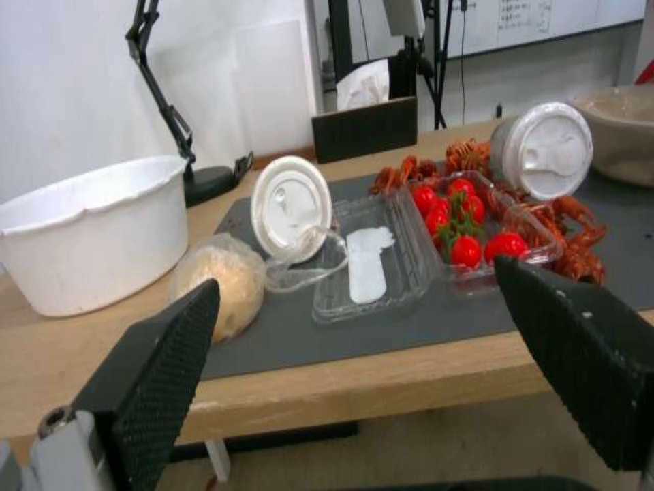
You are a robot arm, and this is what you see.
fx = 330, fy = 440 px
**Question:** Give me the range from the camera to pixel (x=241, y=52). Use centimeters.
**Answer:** 72.7

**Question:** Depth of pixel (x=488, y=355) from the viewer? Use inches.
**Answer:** 9.0

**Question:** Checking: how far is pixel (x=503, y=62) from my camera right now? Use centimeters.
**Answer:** 259.3

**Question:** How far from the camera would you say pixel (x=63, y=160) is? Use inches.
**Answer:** 33.5

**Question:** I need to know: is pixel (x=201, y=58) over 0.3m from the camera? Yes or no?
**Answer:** Yes.

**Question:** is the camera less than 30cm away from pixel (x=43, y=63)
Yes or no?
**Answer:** No.

